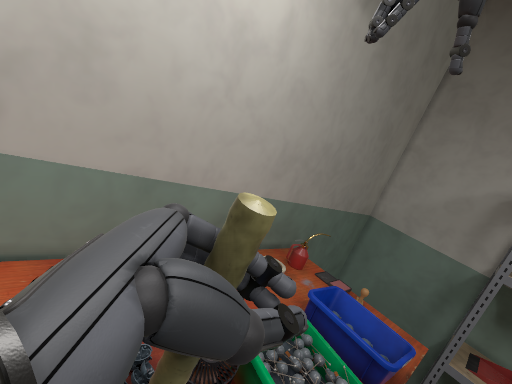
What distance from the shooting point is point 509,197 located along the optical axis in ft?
5.17

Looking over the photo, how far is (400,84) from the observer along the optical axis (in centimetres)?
152.7

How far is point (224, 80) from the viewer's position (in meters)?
0.81

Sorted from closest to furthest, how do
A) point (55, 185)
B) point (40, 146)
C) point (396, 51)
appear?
1. point (40, 146)
2. point (55, 185)
3. point (396, 51)

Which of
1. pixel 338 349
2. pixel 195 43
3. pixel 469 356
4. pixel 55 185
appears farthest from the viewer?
pixel 469 356

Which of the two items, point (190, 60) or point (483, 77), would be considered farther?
point (483, 77)

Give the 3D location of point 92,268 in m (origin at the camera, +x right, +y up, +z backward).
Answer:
(-0.040, -0.019, -0.068)

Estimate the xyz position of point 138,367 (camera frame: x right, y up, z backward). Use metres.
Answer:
(-0.220, -0.329, -0.517)

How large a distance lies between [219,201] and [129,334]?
95.0cm

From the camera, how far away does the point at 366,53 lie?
1.21 meters

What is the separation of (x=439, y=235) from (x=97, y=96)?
198.4 cm

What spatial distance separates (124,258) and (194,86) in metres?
0.77

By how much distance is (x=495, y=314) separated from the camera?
1.55 metres

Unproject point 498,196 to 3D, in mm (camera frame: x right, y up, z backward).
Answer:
(1413, -26, -1609)

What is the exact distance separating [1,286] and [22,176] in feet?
0.76

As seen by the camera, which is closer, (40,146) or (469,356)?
(40,146)

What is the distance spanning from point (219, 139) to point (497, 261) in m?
1.74

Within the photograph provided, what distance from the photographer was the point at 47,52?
53.9cm

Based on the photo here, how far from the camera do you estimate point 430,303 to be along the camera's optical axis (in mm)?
1761

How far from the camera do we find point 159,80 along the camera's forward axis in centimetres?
69.6

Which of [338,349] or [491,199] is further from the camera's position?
[491,199]

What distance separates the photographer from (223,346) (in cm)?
8.4

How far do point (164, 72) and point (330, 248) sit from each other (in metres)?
1.53
